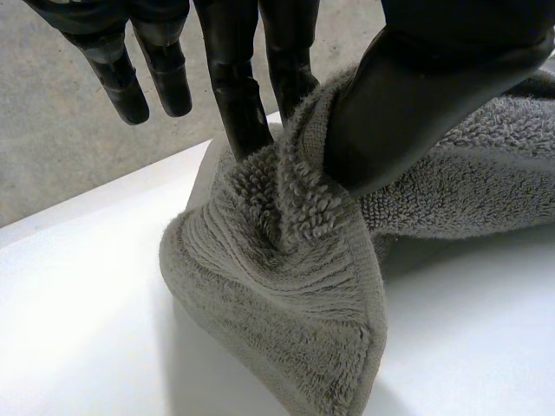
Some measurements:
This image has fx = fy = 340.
Q: Is pixel (76, 208) less than 310 mm away from where the picture was taken? Write 1 for yes and 0 for no.
A: 0
Q: Pixel (94, 237) further away than pixel (51, 142)? Write 1 for yes and 0 for no.
A: 0
Q: Depth reading at pixel (188, 124) (mm)? Leave out the unit.
A: 652
Q: For this image, determine the depth of pixel (77, 167). [mm] Leave out the unit.
A: 602
Q: What is the direct line distance between pixel (28, 128) and pixel (51, 142) (mm)? Leave out the unit.
A: 37
Q: Can you tell how far pixel (80, 151) is from the camera (mm)? Leave out the unit.
A: 595
